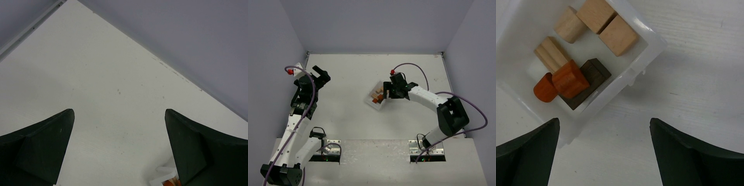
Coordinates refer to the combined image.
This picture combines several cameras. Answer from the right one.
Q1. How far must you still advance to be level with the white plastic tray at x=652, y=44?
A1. Something like 8.2cm.

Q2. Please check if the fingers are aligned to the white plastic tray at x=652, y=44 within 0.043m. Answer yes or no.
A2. no

